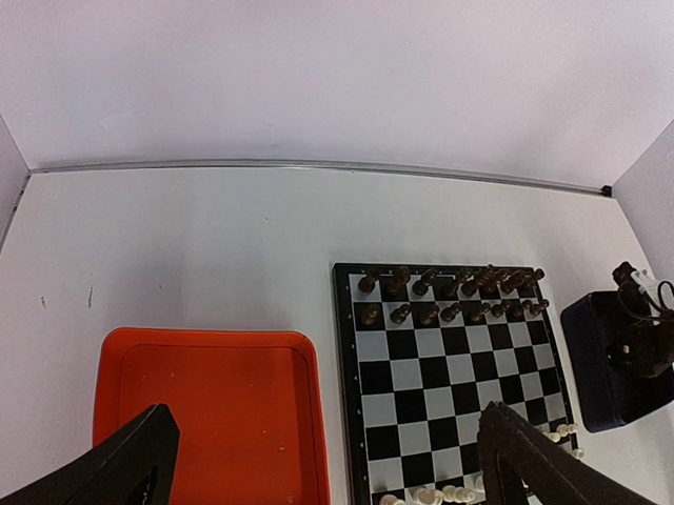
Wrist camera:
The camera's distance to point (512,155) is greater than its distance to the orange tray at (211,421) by 0.255 meters.
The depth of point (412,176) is 0.508 meters.
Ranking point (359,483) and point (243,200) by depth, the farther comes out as point (243,200).
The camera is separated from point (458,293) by 0.396 meters.
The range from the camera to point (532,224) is 0.510 meters.
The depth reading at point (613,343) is 0.348 meters.
